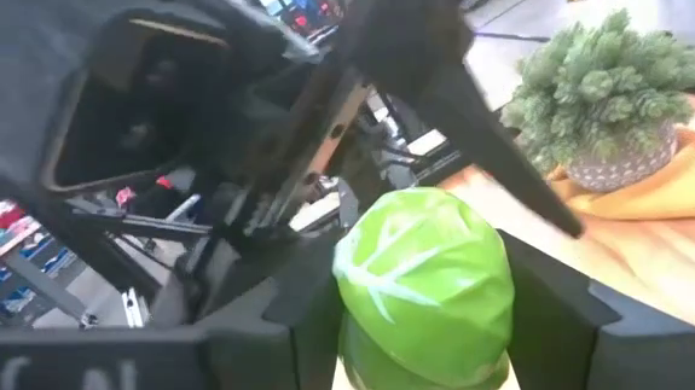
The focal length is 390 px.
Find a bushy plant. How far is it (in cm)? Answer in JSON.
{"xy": [597, 95], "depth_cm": 27.7}
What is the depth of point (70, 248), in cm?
51.3
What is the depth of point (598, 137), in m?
0.294
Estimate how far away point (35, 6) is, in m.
0.085
